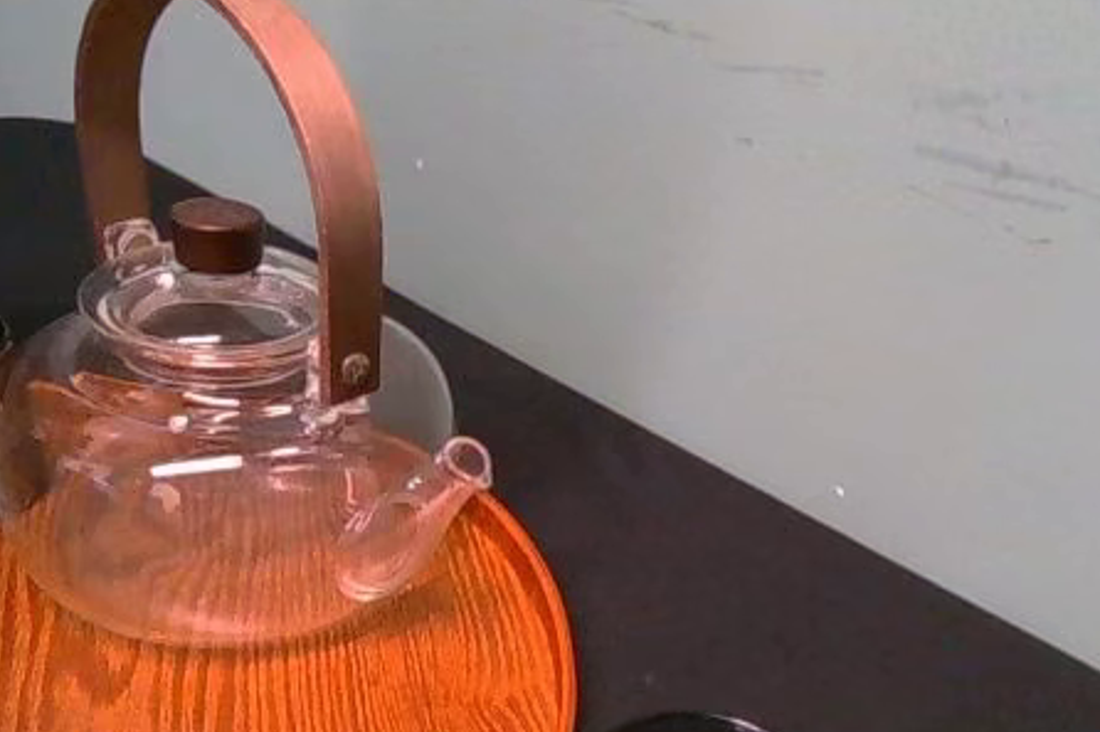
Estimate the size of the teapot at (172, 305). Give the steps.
Real size ≈ 18.6 cm
Edges: (78, 60), (300, 634)
Size in pixels = √((300 - 78)² + (634 - 60)²) = 615 px
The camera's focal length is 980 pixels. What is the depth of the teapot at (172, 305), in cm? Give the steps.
Distance from the camera = focal length × real size / size in pixels = 980 × 18.6 / 615 = 29.6 cm
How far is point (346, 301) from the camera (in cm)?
26.3
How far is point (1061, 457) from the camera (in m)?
0.370
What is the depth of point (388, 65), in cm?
53.4
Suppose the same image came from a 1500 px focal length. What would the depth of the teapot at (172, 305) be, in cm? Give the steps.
Distance from the camera = focal length × real size / size in pixels = 1500 × 18.6 / 615 = 45.4 cm
